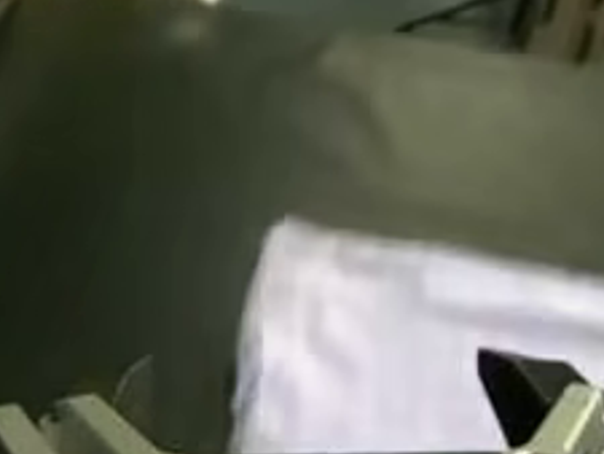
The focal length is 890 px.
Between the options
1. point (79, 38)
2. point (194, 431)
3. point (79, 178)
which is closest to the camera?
point (194, 431)

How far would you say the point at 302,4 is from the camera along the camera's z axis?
2.619m

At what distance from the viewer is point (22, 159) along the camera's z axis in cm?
44.2

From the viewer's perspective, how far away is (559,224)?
471 mm

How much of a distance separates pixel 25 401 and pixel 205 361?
7.0 centimetres

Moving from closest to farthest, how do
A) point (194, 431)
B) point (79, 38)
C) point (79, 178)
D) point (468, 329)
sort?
1. point (194, 431)
2. point (468, 329)
3. point (79, 178)
4. point (79, 38)

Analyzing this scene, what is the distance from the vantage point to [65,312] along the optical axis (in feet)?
1.194

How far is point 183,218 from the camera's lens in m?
0.426

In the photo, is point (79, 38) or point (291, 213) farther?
point (79, 38)

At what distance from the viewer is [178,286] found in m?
0.388

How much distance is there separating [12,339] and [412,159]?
0.245 m

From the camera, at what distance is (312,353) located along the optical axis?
36.8 cm

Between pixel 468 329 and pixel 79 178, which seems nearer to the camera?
pixel 468 329

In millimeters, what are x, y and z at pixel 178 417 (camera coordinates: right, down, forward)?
(-46, 70, 332)

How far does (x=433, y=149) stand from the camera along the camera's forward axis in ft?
1.672

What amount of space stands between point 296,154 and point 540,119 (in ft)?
0.572

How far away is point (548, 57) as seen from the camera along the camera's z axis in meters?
1.898

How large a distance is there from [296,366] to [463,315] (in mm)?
86

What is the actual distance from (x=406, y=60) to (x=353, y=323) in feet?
0.869

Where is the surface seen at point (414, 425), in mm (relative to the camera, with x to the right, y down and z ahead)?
(43, 76, 346)

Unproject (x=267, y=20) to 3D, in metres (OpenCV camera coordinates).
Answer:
(-0.025, -0.146, 0.613)

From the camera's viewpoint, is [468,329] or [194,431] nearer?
[194,431]

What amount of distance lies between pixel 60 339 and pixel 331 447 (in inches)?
4.52
